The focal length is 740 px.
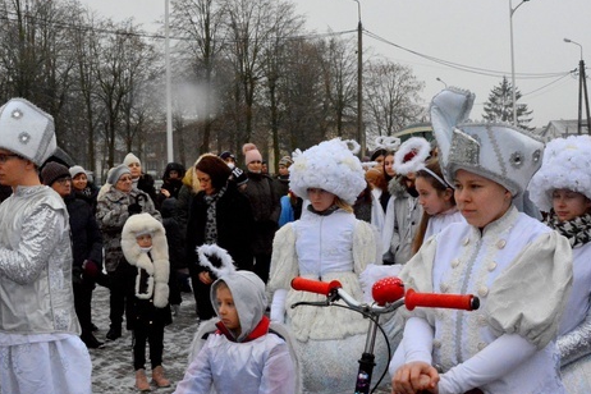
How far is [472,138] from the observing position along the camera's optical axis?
247 cm

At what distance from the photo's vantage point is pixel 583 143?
3542mm

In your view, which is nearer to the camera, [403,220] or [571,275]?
[571,275]

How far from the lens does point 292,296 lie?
470 cm

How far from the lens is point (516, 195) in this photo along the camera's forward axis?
256cm

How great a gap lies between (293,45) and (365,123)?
15.0 metres

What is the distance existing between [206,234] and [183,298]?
4.46 meters

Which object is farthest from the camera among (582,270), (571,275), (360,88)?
(360,88)

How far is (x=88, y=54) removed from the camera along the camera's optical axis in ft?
123

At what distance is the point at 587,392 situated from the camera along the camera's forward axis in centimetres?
298

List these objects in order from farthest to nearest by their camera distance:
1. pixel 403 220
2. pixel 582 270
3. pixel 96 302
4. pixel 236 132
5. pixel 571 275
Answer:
pixel 236 132 → pixel 96 302 → pixel 403 220 → pixel 582 270 → pixel 571 275

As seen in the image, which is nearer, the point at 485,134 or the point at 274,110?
the point at 485,134

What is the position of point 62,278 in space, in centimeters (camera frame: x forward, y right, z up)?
(398, -125, -43)

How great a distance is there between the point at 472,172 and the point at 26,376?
2.56 metres

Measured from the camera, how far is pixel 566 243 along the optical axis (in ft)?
7.89

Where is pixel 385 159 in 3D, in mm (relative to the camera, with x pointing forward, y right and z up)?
(8499, 1027, 432)

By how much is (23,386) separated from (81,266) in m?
4.03

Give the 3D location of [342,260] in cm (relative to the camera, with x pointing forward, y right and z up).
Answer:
(486, 30, -41)

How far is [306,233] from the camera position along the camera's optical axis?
4923 mm

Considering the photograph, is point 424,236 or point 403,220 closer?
point 424,236

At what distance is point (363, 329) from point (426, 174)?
122 cm

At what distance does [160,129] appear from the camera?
3917 cm

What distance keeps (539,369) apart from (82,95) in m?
38.2
